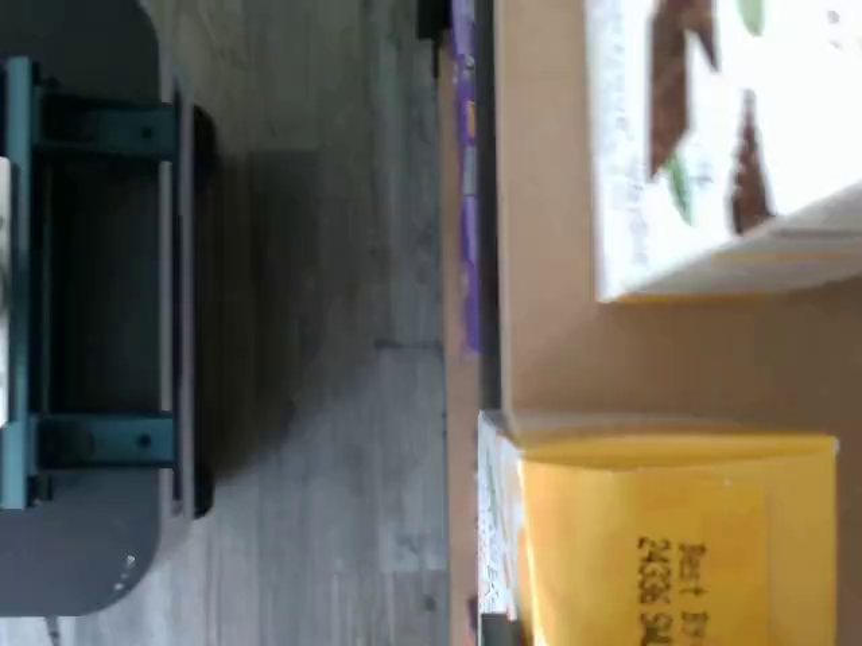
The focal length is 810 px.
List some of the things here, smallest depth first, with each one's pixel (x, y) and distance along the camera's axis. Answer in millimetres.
- white box: [727, 133], 137 mm
- white box: [6, 167], 572 mm
- dark gray cart: [98, 474], 629 mm

